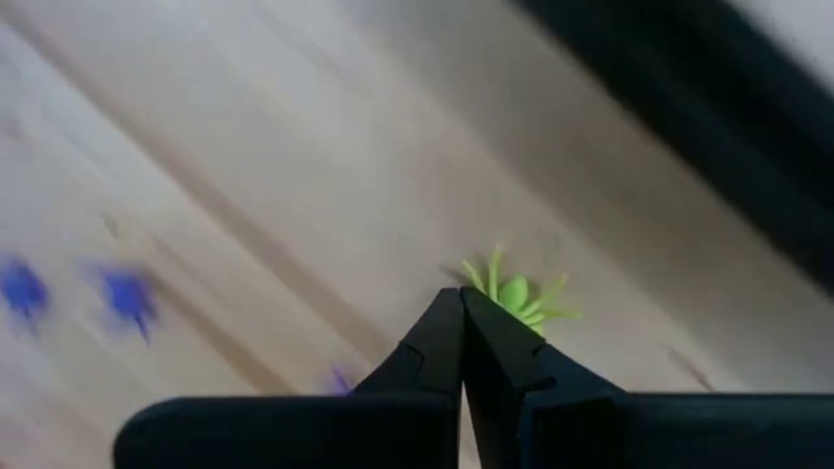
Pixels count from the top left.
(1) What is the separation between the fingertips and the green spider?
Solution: 0.016 m
